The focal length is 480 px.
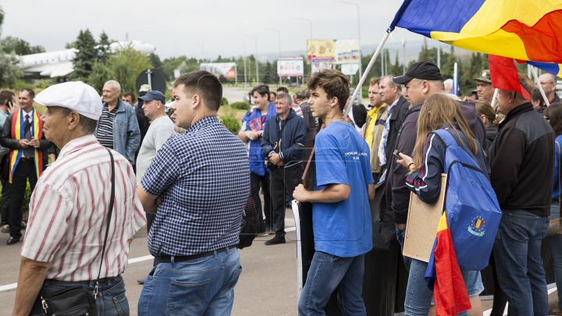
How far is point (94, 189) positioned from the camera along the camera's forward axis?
85.5 inches

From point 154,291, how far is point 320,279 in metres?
1.07

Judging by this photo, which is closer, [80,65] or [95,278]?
[95,278]

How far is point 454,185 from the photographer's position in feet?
9.34

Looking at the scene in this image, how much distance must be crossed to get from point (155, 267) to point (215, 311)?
425 mm

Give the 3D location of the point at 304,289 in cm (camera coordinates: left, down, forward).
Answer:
(-15, 85, 308)

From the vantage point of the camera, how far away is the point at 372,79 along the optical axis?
6188 millimetres

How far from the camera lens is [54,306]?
205 cm

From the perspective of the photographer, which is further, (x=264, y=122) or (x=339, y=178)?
(x=264, y=122)

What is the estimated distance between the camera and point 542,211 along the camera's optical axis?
376 cm

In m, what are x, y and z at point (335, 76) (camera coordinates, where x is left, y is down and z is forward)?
(-0.36, -0.54, 3.17)

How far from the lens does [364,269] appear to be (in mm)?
3662

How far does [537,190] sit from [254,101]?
4.63 m

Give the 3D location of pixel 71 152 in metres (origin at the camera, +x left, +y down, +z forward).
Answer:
(0.98, -0.03, 2.24)

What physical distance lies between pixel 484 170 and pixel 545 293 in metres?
1.59

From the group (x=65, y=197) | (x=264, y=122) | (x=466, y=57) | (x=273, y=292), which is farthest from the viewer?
(x=466, y=57)

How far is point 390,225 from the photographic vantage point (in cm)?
371

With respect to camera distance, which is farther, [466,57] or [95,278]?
[466,57]

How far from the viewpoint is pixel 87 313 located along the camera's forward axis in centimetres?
209

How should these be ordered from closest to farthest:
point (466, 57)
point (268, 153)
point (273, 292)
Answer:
point (273, 292)
point (268, 153)
point (466, 57)

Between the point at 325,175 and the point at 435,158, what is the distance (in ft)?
2.24

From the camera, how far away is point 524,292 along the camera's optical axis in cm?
373

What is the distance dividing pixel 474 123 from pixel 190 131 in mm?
2147
